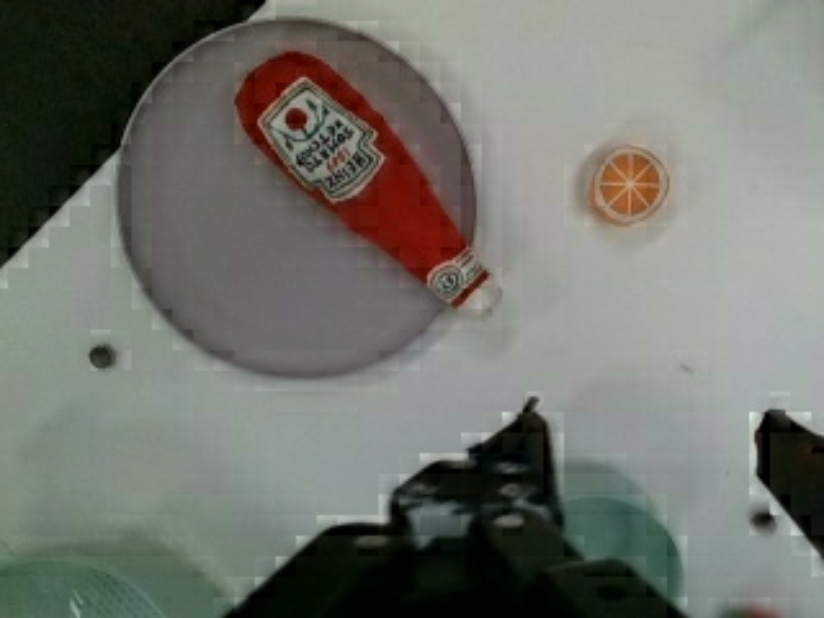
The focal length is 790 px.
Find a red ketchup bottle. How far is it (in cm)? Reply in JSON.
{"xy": [356, 171], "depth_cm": 52.1}
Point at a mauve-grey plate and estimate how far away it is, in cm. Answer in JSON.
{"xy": [217, 297], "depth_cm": 54.6}
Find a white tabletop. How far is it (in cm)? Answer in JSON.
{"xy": [742, 297], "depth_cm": 57.5}
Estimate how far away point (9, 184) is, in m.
1.128
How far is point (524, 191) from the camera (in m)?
0.563
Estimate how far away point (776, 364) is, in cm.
57.4
